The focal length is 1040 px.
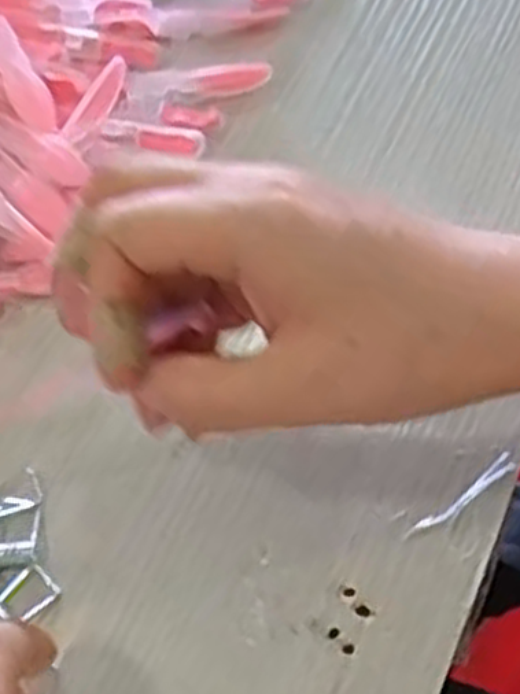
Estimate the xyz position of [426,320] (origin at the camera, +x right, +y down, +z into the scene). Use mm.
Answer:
(39, -6, 249)

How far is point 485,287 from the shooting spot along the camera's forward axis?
0.835 ft

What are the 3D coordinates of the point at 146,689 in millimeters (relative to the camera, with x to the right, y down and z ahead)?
(-33, 99, 293)

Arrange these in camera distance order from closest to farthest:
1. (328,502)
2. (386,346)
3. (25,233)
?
(386,346)
(328,502)
(25,233)

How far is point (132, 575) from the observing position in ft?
1.031

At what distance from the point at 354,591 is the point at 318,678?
1.09 inches

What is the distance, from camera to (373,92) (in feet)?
1.384

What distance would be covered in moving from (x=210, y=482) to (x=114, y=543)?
0.036 m

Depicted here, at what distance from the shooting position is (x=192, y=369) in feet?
0.857

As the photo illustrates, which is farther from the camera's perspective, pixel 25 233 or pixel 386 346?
pixel 25 233

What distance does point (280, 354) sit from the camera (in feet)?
0.821

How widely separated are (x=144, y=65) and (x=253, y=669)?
0.253 meters

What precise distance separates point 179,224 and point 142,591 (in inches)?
4.69

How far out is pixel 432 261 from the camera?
0.254 meters

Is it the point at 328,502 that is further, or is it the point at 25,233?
the point at 25,233

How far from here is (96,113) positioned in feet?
1.313

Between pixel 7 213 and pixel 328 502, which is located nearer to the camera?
pixel 328 502

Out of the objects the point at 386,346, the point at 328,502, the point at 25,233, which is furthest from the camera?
the point at 25,233

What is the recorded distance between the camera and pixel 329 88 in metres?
0.425

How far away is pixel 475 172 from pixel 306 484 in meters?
0.147

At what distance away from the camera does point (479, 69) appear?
422mm

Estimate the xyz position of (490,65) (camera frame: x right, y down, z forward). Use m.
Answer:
(0.090, -0.110, 0.423)

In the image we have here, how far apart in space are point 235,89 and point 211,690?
23.9 centimetres
